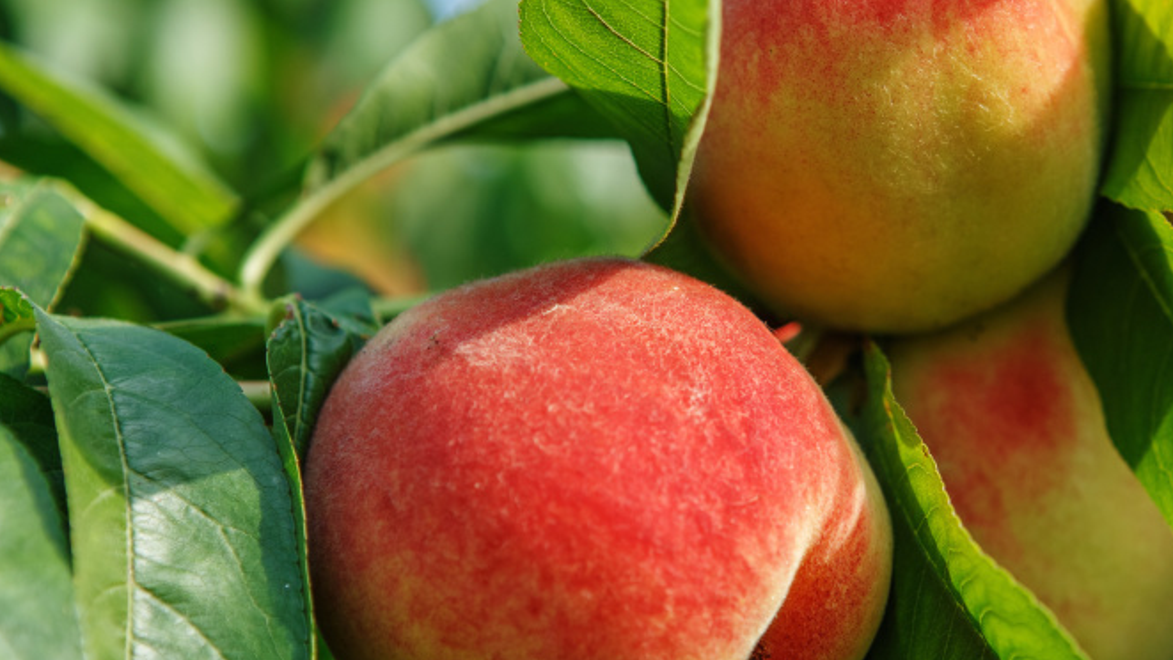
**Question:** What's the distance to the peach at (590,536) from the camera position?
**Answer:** 0.241 m

